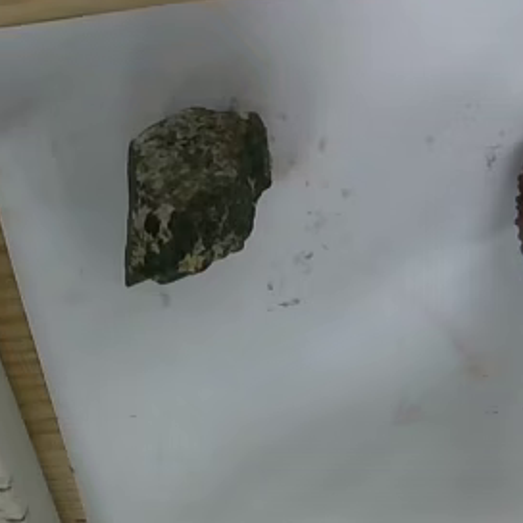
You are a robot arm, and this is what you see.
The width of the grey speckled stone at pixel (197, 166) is 0.7 inches.
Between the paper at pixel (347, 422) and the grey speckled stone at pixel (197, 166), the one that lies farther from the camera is the paper.
